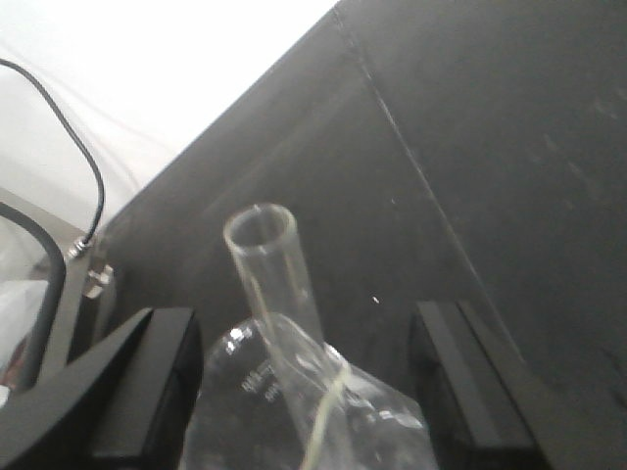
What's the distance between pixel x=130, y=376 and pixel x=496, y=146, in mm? 278 millimetres
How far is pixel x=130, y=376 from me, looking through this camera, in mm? 84 millimetres
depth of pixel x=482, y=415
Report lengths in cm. 7.3 centimetres
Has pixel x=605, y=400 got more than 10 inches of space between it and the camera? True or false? False
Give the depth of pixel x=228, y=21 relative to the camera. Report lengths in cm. 58.2 centimetres
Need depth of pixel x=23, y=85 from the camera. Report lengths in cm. 60.1 centimetres
